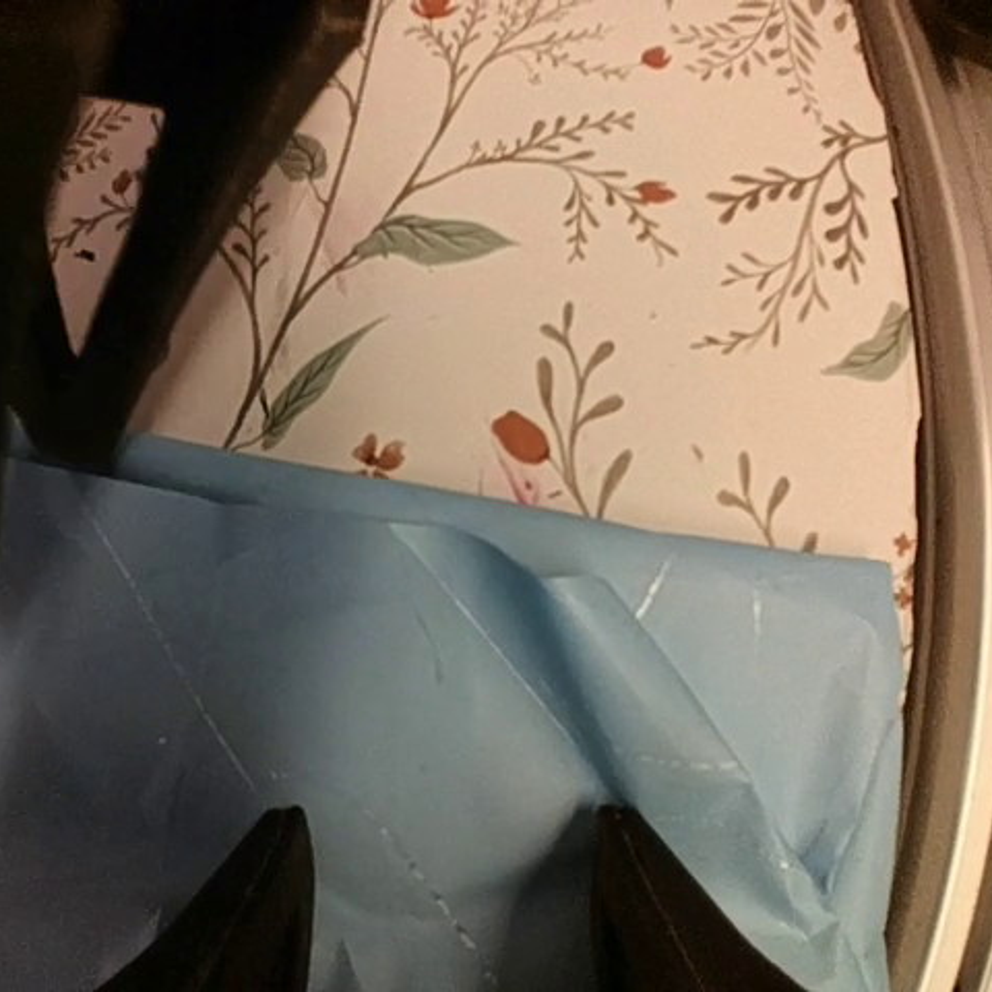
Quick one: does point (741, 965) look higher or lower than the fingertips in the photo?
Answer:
Point (741, 965) is lower in the photo.
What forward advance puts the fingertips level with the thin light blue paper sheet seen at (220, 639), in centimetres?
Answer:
2.4 centimetres more.
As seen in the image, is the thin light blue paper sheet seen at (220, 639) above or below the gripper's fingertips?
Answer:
In the image, the thin light blue paper sheet seen at (220, 639) is above the gripper's fingertips.
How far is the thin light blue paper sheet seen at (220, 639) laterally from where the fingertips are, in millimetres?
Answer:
Roughly 37 millimetres left for the thin light blue paper sheet seen at (220, 639).
